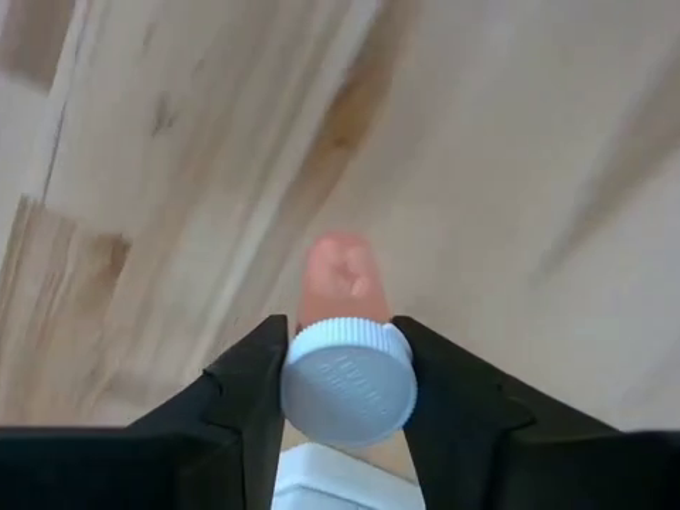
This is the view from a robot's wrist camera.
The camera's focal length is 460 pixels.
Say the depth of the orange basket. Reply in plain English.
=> I don't see any orange basket in this image.
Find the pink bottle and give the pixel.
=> column 344, row 340
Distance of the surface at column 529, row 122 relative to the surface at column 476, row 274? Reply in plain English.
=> Approximately 5.7 cm.
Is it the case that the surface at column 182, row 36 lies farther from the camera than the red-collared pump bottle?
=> I can't spot any red-collared pump bottle.
